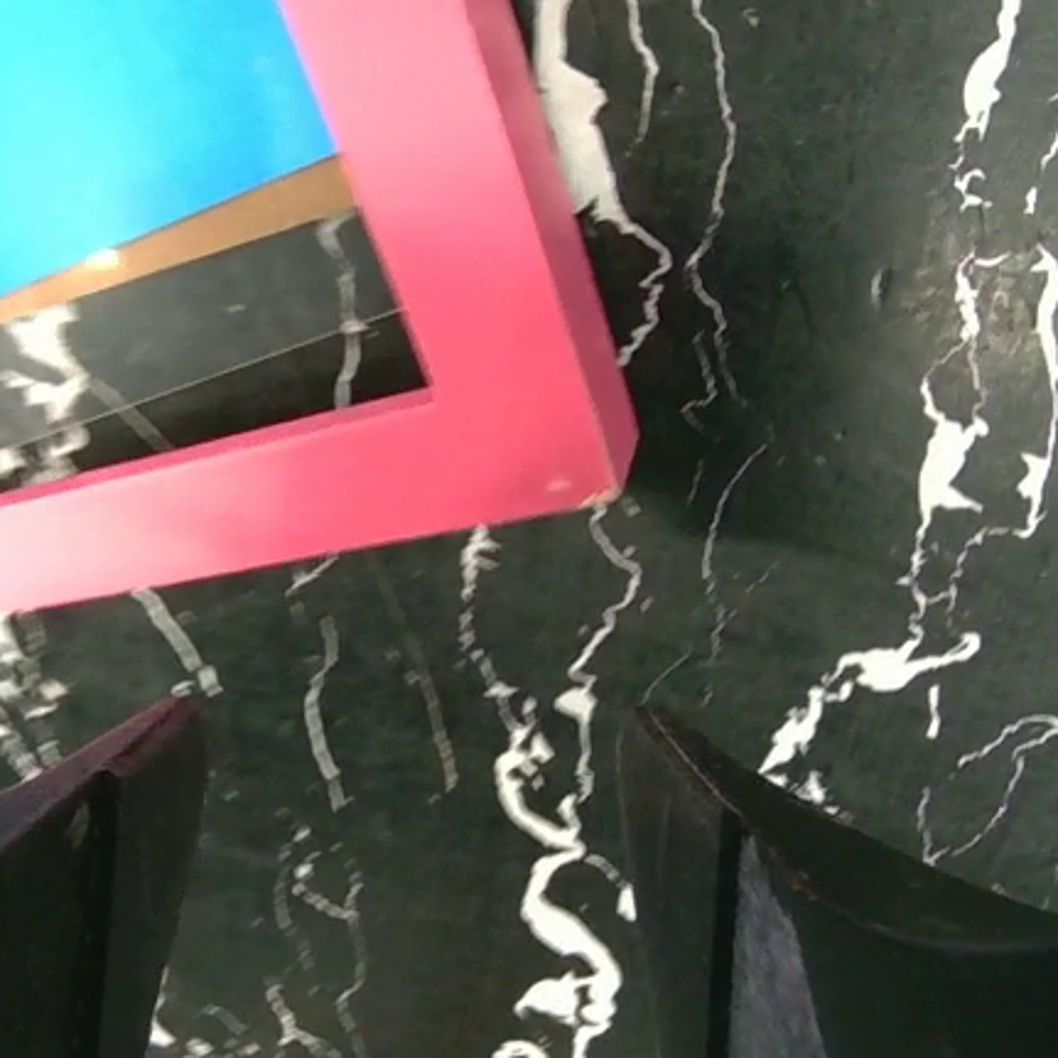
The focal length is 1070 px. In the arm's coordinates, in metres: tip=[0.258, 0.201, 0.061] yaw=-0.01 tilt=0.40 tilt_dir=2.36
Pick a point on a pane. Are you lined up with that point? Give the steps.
Pane: at (13, 185)
Going straight down, the gripper lands at: (495, 544)
Offset right in the image ~ -0.080 m
Offset up in the image ~ 0.058 m
Image right, in the arm's axes = (cos(yaw), sin(yaw)) = (cos(-0.01), sin(-0.01)) = (1.000, -0.010)
Image up, in the arm's axes = (-sin(yaw), cos(yaw)) = (0.010, 1.000)
Move = offset right * image right + offset up * image up = -0.080 * (1.000, -0.010) + 0.058 * (0.010, 1.000) = (-0.079, 0.059) m
New position = tip + move = (0.258, 0.201) + (-0.079, 0.059) = (0.179, 0.260) m
Length of the move = sqrt((-0.079)**2 + 0.059**2) = 0.099 m
Lined up (within 0.02 m)? 0.099 >= 0.02, so no
